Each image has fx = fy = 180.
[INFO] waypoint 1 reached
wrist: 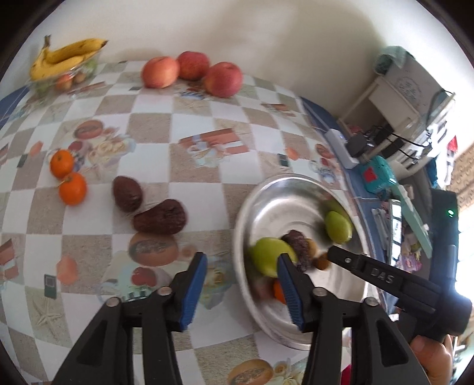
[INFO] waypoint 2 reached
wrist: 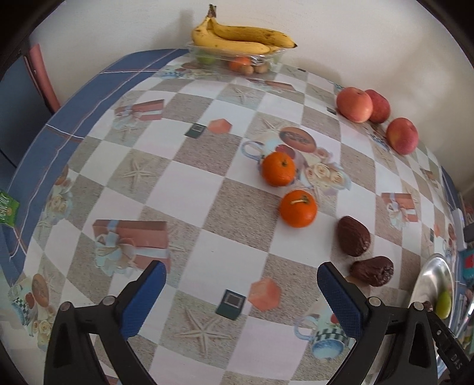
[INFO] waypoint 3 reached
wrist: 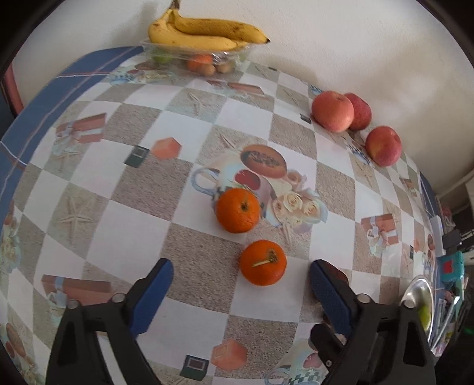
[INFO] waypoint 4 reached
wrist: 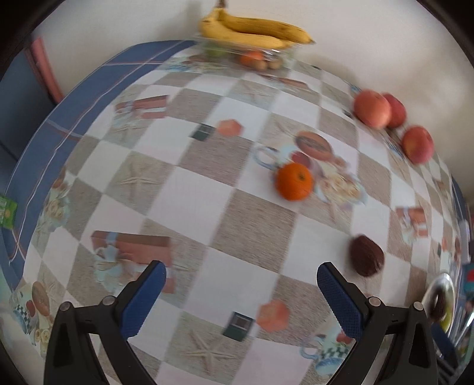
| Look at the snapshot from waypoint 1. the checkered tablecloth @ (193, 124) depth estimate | 9.8 inches |
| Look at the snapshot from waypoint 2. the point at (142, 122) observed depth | 8.5 inches |
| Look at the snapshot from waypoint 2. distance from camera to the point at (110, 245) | 5.9 inches |
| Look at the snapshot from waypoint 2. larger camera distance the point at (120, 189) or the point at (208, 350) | The point at (120, 189) |
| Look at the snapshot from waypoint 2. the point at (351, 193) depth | 8.0 inches |
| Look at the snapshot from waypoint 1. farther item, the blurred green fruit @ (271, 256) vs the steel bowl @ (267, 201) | The steel bowl |
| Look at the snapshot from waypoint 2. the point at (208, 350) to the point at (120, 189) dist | 7.4 inches |
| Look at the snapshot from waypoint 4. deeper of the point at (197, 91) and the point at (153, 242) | The point at (197, 91) |
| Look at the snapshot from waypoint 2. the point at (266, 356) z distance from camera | 4.9 inches |
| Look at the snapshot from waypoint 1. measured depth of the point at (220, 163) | 9.5 inches |
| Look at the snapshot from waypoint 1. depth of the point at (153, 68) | 8.7 inches |
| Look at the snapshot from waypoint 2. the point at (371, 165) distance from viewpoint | 8.7 inches |
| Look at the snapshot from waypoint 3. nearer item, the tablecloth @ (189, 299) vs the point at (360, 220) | The tablecloth @ (189, 299) |
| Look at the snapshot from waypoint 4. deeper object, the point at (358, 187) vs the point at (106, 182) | The point at (358, 187) |
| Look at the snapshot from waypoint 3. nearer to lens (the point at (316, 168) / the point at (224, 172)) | The point at (224, 172) |
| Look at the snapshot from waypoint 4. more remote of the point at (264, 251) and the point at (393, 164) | The point at (393, 164) |
